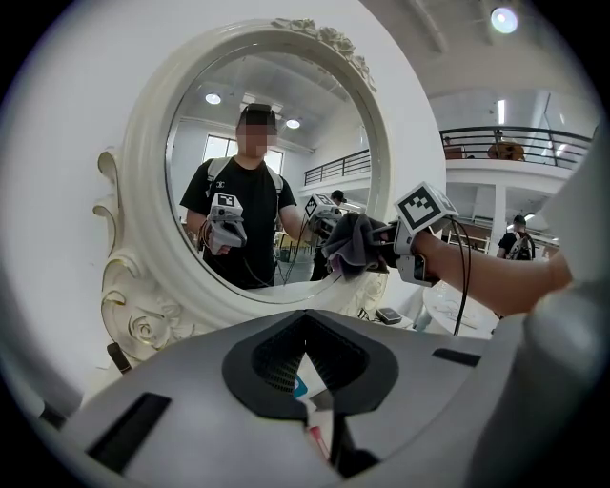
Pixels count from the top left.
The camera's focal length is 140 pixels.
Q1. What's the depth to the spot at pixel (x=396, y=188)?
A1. 14.2 inches

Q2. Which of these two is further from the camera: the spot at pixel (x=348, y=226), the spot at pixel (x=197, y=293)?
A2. the spot at pixel (x=348, y=226)

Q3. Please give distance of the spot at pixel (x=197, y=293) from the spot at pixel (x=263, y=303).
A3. 4.6 inches

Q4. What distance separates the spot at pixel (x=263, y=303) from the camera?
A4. 9.5 inches

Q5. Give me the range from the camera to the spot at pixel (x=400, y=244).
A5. 8.3 inches

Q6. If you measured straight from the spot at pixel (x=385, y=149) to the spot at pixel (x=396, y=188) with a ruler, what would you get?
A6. 4.5 inches

